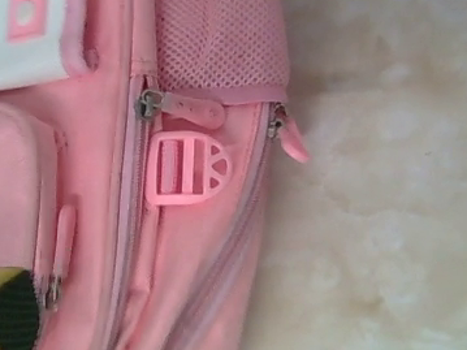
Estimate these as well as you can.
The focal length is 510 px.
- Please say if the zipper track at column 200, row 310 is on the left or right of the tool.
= left
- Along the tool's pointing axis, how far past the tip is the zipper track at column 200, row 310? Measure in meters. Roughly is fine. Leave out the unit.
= 0.10
